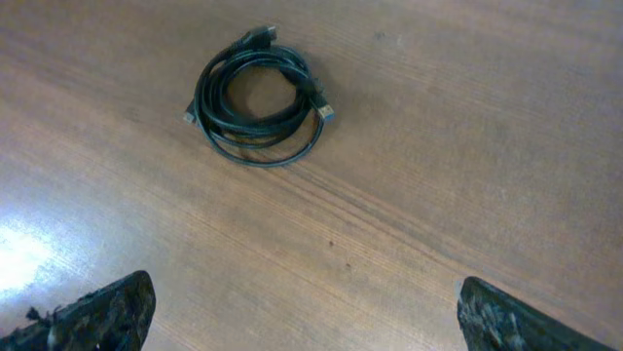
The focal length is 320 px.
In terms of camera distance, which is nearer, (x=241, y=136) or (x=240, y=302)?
(x=240, y=302)

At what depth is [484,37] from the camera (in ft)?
1.209

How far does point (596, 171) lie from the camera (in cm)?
31.0

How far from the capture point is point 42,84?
15.56 inches

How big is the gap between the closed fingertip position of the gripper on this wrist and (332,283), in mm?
214

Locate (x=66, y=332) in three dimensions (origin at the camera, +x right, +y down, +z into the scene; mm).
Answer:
(-48, 31, 62)

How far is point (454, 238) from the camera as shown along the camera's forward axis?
30.0 centimetres

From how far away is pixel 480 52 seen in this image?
14.28 inches

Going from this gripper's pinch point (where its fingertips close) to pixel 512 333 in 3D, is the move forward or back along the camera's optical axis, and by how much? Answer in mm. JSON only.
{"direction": "back", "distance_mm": 24}

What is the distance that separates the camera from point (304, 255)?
30.6cm

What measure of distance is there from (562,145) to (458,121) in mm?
104

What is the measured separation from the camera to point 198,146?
0.351 meters

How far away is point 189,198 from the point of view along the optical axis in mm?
334

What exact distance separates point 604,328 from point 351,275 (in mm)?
217

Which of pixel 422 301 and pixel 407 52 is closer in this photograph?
pixel 422 301

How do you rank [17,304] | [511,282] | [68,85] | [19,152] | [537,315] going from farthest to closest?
[68,85] > [19,152] > [17,304] > [511,282] > [537,315]

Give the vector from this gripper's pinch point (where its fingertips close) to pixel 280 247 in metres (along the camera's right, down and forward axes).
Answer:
(-0.027, 0.036, 0.216)

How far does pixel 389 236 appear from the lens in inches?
12.04

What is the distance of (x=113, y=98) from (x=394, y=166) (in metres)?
0.341

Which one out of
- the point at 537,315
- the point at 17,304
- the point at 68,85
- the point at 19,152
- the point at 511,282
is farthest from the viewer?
the point at 68,85

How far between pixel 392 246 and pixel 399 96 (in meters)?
0.165

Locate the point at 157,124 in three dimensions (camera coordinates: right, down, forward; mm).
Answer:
(-175, -58, 364)

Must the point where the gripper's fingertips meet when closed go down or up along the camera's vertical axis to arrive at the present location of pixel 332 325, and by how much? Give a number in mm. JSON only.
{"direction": "down", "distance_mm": 101}

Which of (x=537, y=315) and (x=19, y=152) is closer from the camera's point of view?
(x=537, y=315)

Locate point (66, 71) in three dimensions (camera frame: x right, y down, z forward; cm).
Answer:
(-30.9, -13.2, 39.9)

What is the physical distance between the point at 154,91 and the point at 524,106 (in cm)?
42.2

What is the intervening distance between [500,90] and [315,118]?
20.6 centimetres
